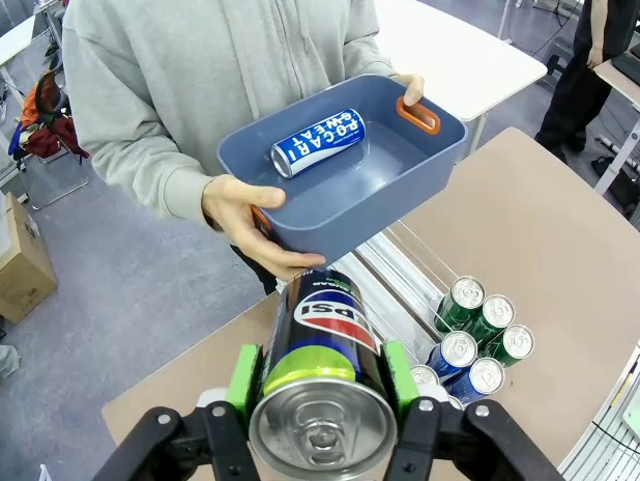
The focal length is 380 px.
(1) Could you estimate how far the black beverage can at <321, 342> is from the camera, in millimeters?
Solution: 120 millimeters
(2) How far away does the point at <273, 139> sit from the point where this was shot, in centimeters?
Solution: 51.0 centimeters
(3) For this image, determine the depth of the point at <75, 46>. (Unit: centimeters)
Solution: 36.8 centimeters
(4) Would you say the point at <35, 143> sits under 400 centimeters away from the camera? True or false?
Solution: true
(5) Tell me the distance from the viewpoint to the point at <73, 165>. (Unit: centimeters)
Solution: 220.7 centimeters
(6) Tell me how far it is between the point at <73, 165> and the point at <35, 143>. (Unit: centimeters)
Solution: 52.0 centimeters
